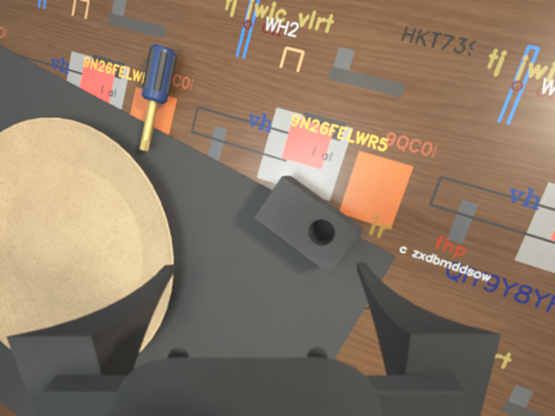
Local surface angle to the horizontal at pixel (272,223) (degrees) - 0°
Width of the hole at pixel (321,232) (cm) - 2.2 centimetres
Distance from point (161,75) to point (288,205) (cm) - 16.6 centimetres
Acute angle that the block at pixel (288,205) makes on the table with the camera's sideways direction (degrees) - 35°
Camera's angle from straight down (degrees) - 15°
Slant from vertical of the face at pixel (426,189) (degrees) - 90°
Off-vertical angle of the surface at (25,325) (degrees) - 69°
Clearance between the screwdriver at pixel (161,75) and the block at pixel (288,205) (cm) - 12.8 centimetres
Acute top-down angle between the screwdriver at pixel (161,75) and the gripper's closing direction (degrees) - 74°
